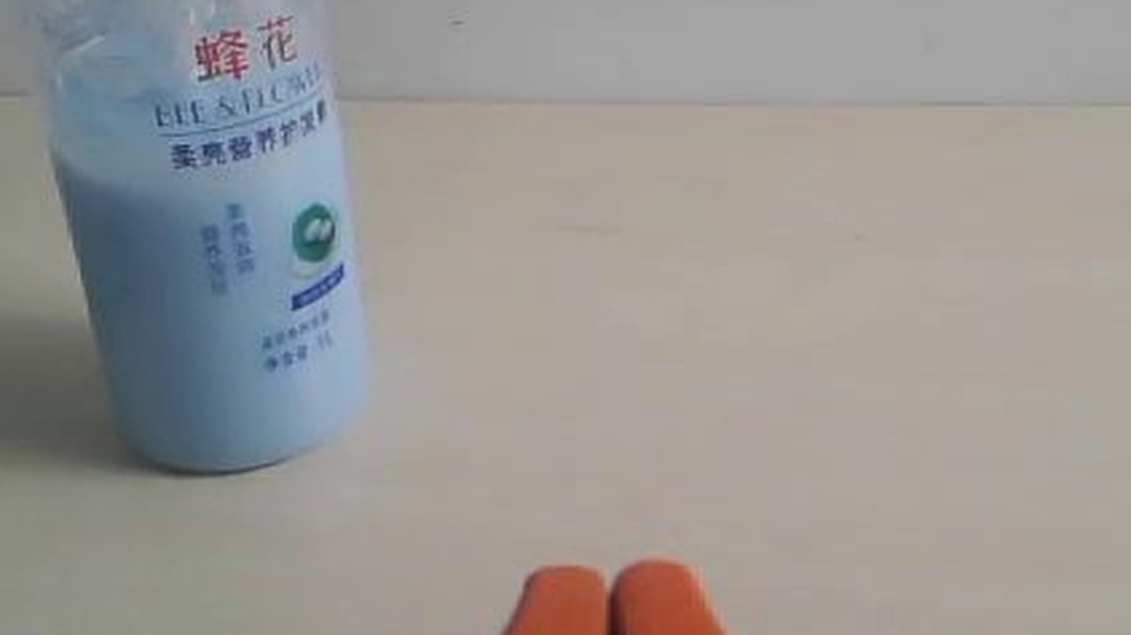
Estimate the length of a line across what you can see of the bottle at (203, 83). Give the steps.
True size ≈ 7.9 cm
Opposite edges: (44, 112), (326, 62)
Size in pixels = sqrt((326 - 44)^2 + (112 - 62)^2) = 286 px
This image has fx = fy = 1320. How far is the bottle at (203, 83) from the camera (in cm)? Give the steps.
Distance from the camera = focal length * true size / size in pixels = 1320 * 7.9 / 286 = 36.5 cm
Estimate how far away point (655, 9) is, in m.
0.658
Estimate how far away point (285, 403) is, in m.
0.422
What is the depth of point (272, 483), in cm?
42.5
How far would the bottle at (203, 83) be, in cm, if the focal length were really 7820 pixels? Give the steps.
Distance from the camera = focal length * true size / size in pixels = 7820 * 7.9 / 286 = 216.0 cm
